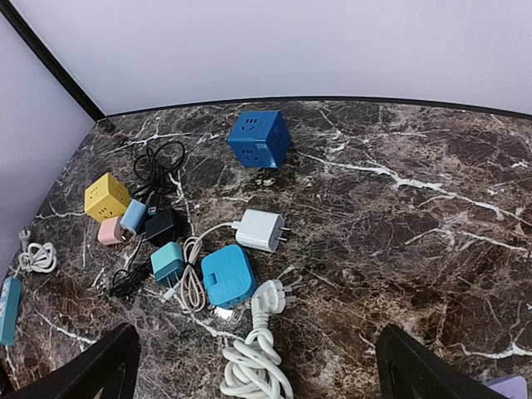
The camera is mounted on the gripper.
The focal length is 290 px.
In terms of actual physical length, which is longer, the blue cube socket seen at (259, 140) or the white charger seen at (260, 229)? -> The blue cube socket.
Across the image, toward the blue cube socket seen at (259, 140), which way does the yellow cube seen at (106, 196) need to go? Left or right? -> Right.
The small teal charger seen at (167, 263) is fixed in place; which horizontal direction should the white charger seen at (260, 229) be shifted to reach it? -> Left.
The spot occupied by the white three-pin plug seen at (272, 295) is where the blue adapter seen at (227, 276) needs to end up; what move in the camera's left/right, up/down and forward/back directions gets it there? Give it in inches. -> 1.9 inches right, 0.3 inches down, 1.7 inches back.
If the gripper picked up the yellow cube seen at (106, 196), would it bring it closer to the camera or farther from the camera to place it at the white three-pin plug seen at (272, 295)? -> Closer.
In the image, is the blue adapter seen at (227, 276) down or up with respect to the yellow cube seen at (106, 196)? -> Down.
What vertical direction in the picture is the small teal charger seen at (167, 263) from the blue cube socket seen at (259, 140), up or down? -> Down.
